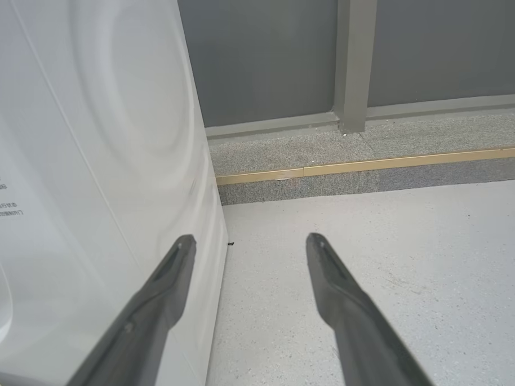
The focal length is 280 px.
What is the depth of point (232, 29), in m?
0.867
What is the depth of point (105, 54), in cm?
25.0
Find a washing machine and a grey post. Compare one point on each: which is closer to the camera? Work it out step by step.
Washing machine: at (53, 178), depth ≈ 18.8 cm
Grey post: at (351, 62), depth ≈ 86.7 cm
Depths: 18.8 < 86.7
Closer: washing machine
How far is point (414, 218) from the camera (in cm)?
76.5
